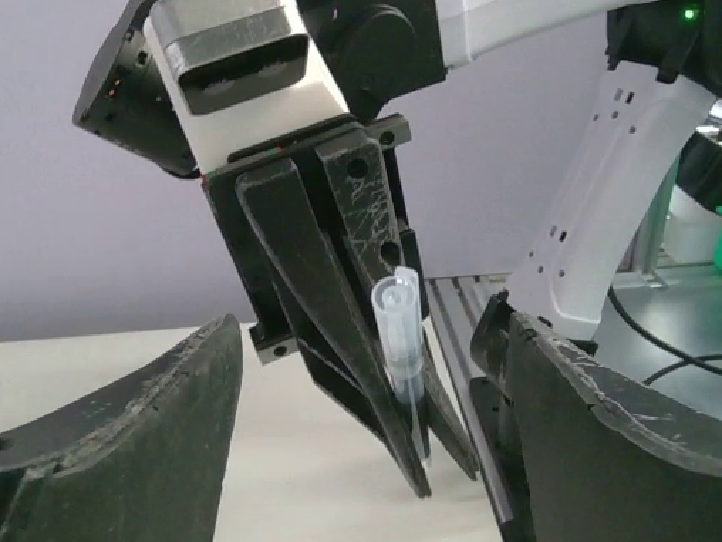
What depth does the camera see pixel <435, 232> at, in cm? Roughly is fine.
Answer:
78 cm
Tell me which of pixel <196, 293> and pixel <621, 497> sits nearer to the lens.
Answer:
pixel <621, 497>
Along the camera's viewing axis, how much farther is pixel <26, 335> than pixel <375, 279>, in cm? Roughly is fine.
Answer:
57 cm
Depth reading at pixel <610, 152>, in cm? Roughly is fine.
Answer:
41 cm
Please report the distance between the lens and pixel <60, 138>. I need it in cm. Roughly is fine.
Answer:
68 cm
Straight-line distance, pixel <60, 138> to pixel <196, 293>, in cm? Roughly is fine.
Answer:
24 cm
